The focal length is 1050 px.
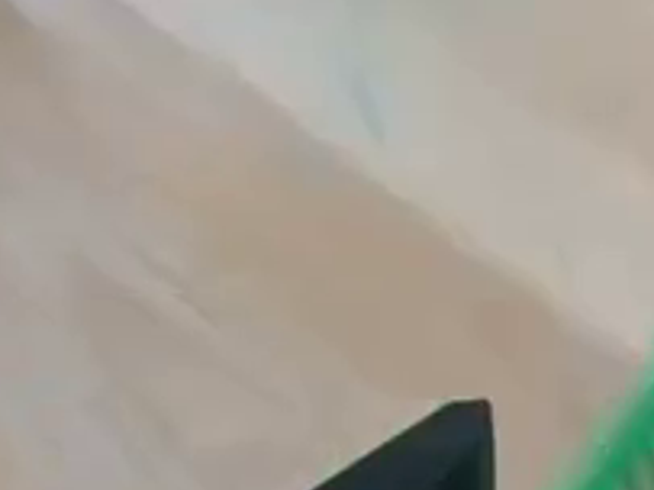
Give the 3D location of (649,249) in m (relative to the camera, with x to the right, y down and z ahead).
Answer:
(0.088, 0.001, 0.278)

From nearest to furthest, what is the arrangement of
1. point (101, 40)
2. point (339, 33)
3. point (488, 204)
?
point (488, 204) → point (339, 33) → point (101, 40)

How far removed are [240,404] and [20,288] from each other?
0.332 ft

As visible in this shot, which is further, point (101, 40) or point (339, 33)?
point (101, 40)

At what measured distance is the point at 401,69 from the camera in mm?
356

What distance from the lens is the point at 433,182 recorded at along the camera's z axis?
32.4 cm

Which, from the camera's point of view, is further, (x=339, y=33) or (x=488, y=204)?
(x=339, y=33)

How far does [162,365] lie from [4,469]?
0.173ft

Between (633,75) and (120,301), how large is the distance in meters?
0.174

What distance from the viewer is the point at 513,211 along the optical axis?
305 mm

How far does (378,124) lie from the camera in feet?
1.138

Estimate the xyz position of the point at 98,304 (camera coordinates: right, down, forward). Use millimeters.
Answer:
(-68, 19, 355)

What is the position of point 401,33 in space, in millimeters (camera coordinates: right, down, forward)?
(26, -72, 365)

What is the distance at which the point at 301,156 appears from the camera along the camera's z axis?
13.92 inches

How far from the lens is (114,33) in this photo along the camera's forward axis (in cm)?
43.0

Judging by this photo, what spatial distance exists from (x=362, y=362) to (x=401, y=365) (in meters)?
0.012

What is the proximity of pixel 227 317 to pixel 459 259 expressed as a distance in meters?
0.073

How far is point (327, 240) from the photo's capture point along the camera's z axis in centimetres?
33.0

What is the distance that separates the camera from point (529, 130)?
0.318 metres

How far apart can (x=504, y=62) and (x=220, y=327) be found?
121 millimetres

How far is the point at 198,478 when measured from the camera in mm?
303

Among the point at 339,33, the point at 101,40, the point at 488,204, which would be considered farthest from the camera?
the point at 101,40
